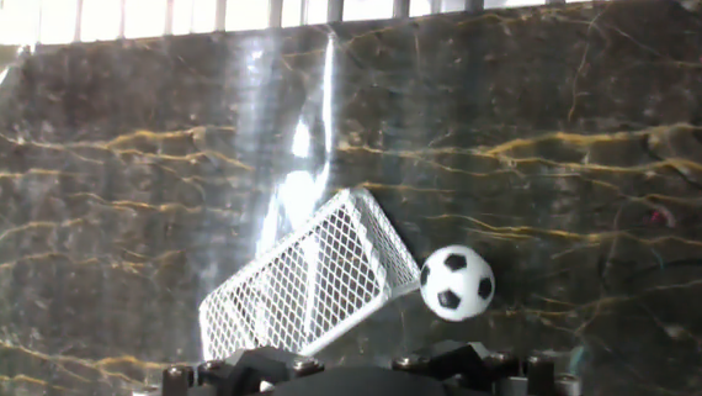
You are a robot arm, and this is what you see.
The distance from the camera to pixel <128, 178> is 376mm.
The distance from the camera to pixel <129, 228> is 375mm.
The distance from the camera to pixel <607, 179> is 261mm.
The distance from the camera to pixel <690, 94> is 248mm.
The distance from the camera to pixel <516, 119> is 278mm.
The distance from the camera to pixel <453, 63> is 291mm.
